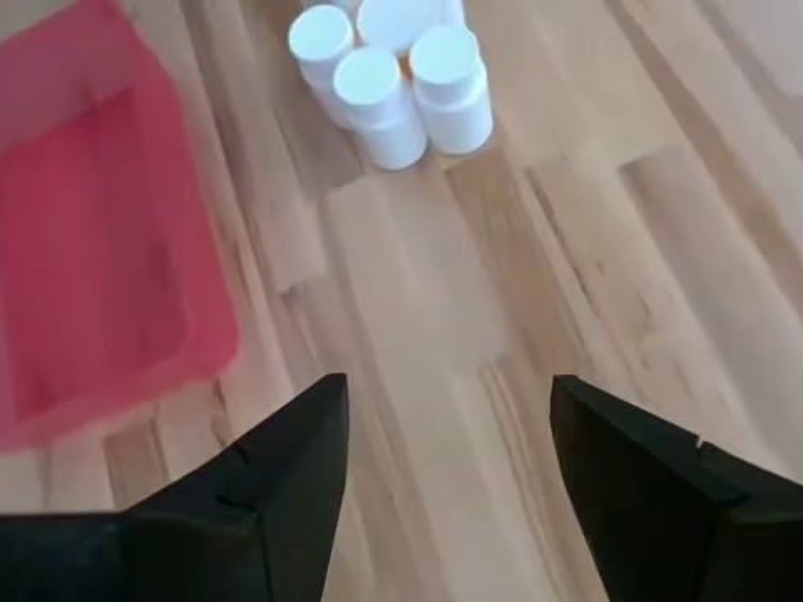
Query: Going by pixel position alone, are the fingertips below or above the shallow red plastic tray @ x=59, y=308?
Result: Below
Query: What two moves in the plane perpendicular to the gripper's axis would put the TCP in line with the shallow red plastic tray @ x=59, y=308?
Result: Left by 25.1 cm / down by 8.0 cm
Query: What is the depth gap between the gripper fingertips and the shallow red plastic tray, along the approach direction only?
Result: 25.1 cm
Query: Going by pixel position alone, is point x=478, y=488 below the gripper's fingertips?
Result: Yes
